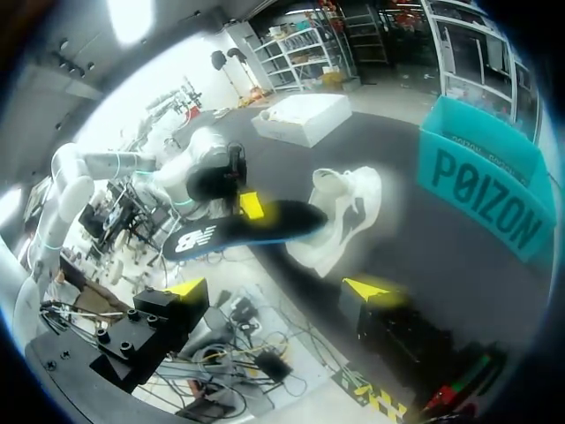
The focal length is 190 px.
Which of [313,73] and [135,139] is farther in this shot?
[313,73]

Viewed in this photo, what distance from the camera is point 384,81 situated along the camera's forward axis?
8.515 feet

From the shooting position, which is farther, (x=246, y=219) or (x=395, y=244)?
(x=395, y=244)

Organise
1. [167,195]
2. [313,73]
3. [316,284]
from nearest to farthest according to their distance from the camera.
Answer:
[316,284]
[167,195]
[313,73]

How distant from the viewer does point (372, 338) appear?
6.3cm

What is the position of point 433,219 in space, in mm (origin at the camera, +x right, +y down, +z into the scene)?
(344, 12, 299)

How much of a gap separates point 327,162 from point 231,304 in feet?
3.359

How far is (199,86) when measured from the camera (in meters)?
3.431

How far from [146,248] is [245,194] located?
112.49 inches

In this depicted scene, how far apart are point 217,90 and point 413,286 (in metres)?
5.049

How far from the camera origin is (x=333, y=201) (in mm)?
333

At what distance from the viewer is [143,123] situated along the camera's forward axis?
44.05 inches

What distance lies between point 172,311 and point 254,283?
128.1 centimetres

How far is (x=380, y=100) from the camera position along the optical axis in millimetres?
2183

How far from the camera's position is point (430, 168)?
0.298 metres

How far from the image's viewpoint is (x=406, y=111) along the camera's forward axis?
177.8cm

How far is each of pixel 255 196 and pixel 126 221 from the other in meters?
2.486

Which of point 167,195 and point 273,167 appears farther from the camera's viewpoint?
point 273,167

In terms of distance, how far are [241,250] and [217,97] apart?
163.06 inches

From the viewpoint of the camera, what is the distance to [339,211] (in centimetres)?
31.7

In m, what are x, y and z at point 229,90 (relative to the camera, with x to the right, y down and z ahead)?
(-1.199, -3.175, 3.932)

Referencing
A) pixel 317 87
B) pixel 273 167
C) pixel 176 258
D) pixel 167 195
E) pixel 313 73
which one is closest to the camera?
pixel 176 258

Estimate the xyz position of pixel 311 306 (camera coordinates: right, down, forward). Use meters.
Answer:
(0.066, 0.177, 0.324)
